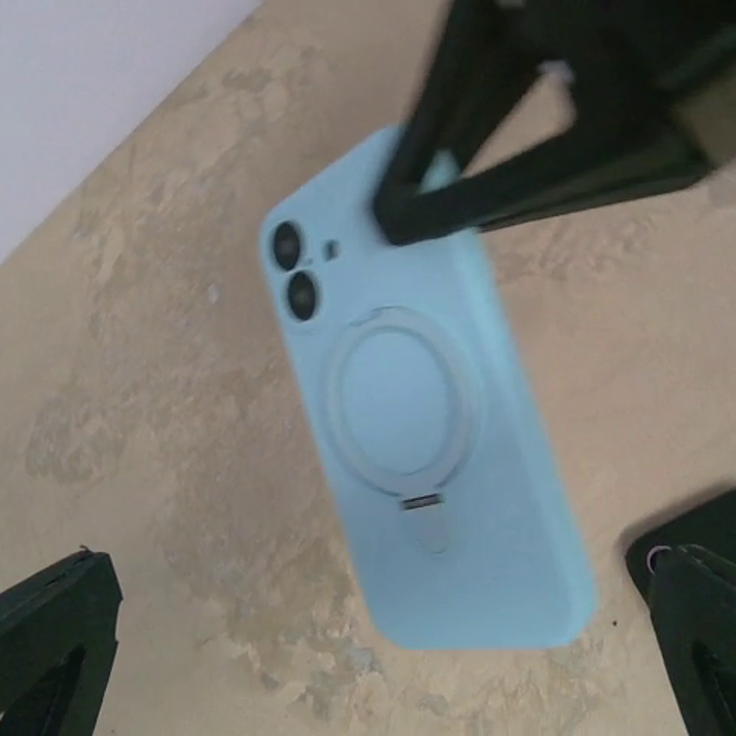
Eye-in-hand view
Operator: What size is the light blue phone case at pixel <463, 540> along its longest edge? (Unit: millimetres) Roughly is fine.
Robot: 149 millimetres
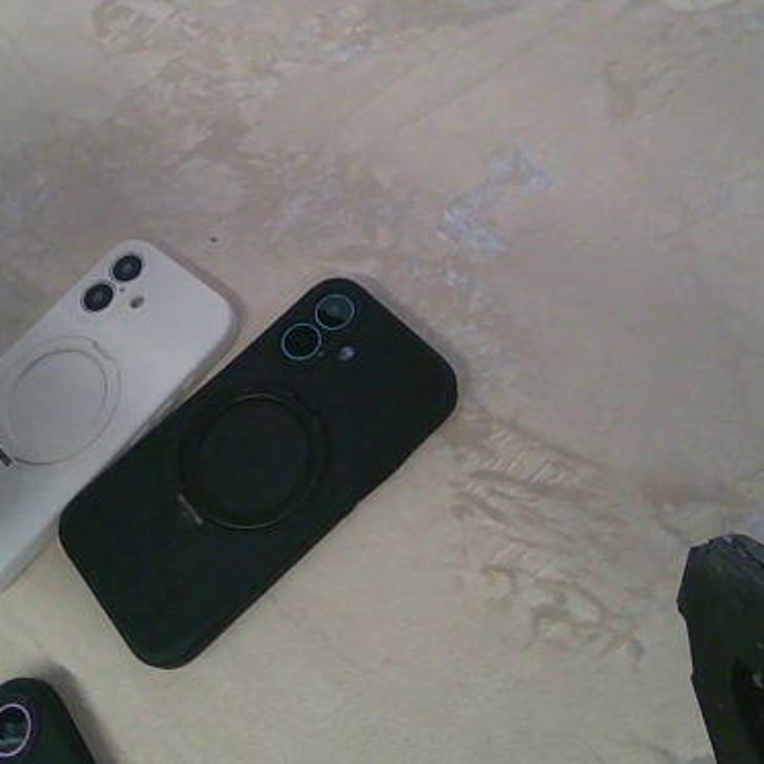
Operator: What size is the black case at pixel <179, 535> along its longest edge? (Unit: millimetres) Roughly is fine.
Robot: 149 millimetres
